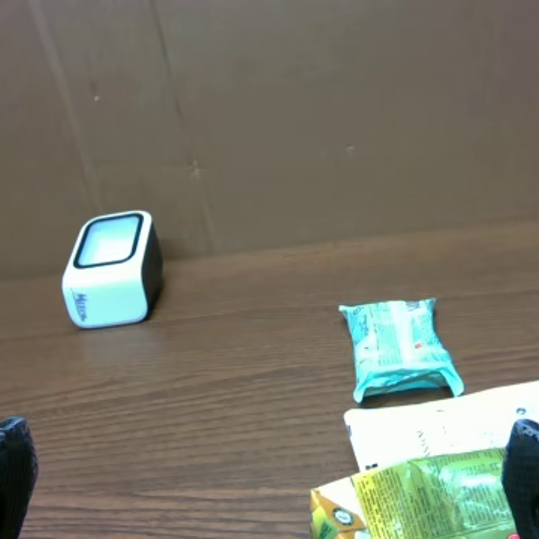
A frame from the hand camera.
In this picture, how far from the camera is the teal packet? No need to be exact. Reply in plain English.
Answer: Relative to the camera, the teal packet sits at a depth of 36 centimetres.
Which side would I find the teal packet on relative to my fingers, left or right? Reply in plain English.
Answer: Relative to my fingers, the teal packet is on my right.
